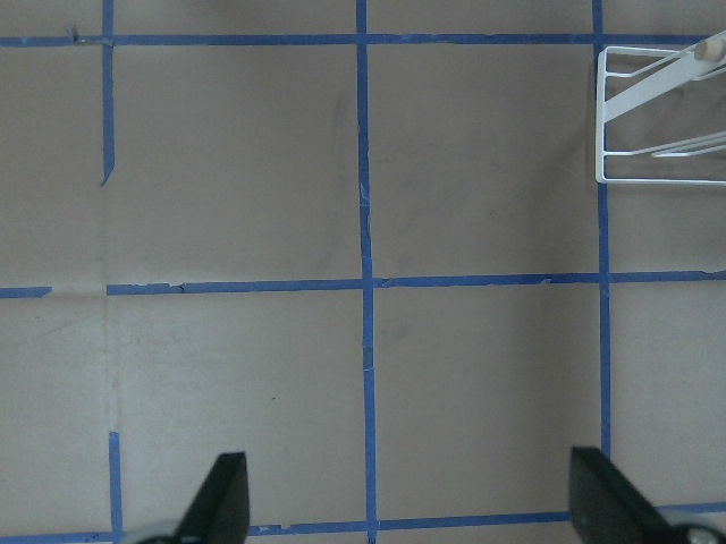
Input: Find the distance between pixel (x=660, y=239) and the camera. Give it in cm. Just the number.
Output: 53.1
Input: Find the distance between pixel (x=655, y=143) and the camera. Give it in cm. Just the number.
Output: 52.9
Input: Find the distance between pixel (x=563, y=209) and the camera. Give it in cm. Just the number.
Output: 52.6
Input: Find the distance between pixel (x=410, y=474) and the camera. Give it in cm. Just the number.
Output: 52.2
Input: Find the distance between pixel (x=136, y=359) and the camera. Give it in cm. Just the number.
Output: 50.8
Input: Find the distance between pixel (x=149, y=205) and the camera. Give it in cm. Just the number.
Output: 50.6
